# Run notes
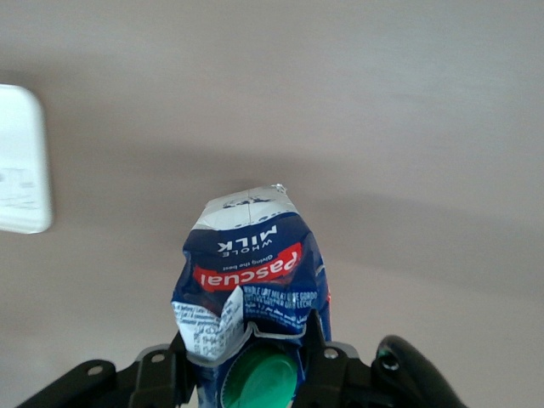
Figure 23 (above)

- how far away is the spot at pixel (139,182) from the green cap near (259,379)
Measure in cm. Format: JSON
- {"estimate_cm": 39.6}
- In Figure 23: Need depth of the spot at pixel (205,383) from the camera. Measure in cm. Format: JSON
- {"estimate_cm": 12.2}
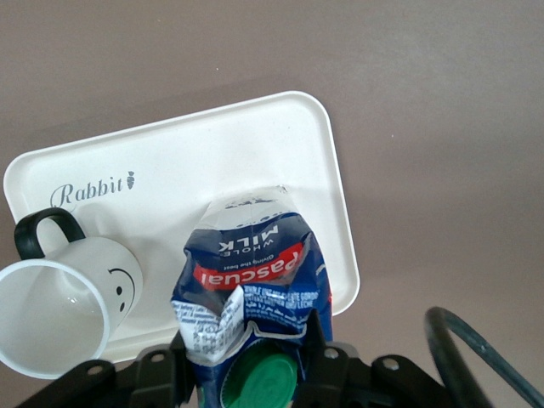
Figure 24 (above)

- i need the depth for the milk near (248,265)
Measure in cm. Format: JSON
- {"estimate_cm": 15.0}
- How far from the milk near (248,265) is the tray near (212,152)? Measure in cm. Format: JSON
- {"estimate_cm": 17.5}
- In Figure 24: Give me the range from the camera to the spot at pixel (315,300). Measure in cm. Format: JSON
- {"estimate_cm": 13.5}
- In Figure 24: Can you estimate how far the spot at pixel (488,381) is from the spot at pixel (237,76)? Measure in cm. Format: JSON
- {"estimate_cm": 41.8}
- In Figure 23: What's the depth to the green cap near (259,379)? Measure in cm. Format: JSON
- {"estimate_cm": 12.5}
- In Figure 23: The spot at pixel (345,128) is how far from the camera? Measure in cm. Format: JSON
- {"estimate_cm": 38.8}
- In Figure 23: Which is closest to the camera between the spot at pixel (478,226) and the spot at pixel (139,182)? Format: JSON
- {"estimate": "spot at pixel (478,226)"}
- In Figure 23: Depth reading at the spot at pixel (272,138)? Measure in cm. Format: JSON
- {"estimate_cm": 40.8}
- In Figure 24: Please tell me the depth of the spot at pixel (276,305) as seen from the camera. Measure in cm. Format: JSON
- {"estimate_cm": 13.0}
